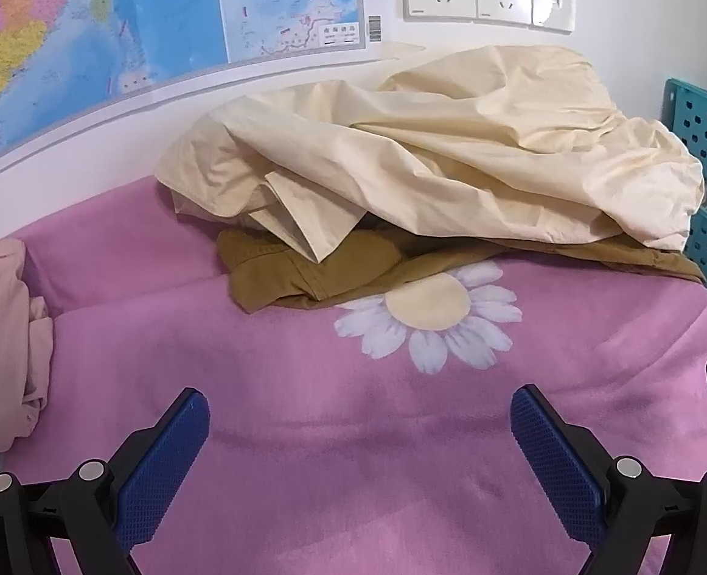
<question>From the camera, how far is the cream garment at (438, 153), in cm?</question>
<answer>23.8 centimeters</answer>
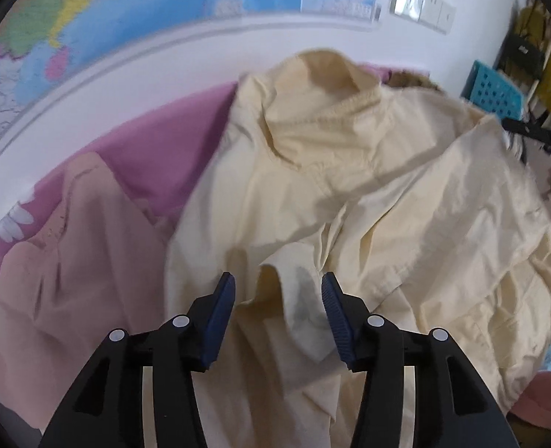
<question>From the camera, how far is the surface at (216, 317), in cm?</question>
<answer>8.1 centimeters</answer>
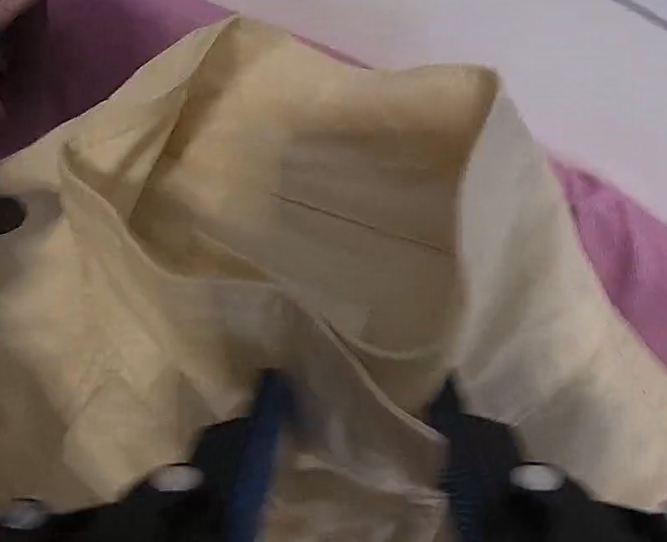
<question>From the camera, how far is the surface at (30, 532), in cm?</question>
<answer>6.1 centimeters</answer>
